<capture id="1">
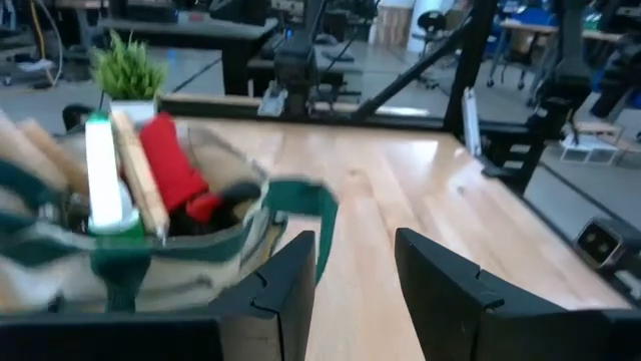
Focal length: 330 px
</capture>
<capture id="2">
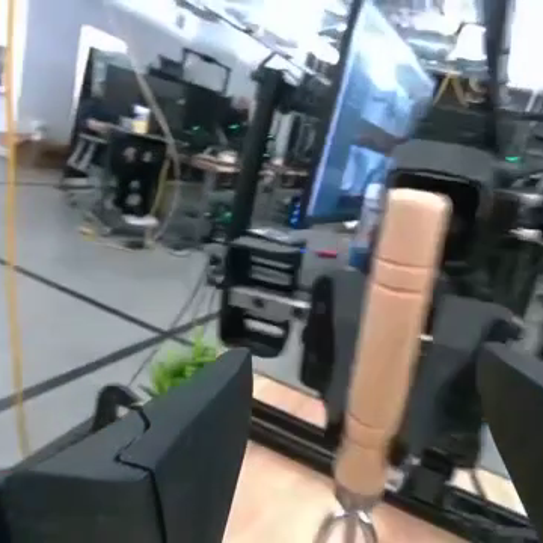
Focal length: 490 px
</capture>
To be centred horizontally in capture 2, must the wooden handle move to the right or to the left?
left
